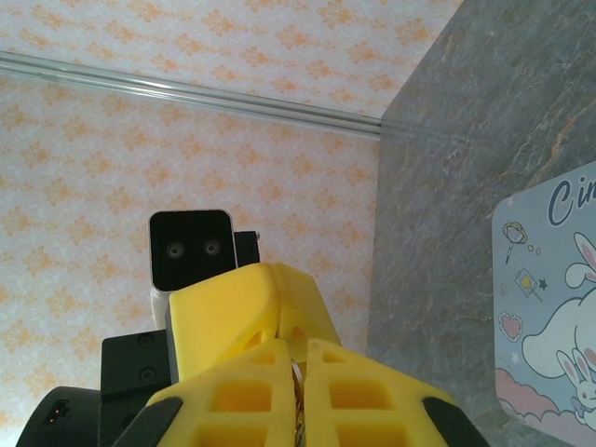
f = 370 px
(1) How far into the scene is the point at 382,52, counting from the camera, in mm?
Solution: approximately 625 mm
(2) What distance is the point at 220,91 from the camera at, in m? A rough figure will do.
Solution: approximately 0.80 m
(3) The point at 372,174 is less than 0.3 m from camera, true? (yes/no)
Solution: no
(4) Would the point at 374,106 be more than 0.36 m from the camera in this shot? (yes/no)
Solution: yes
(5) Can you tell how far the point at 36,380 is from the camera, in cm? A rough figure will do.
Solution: approximately 67 cm
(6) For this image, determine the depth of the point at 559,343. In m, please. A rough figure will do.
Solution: approximately 0.18 m
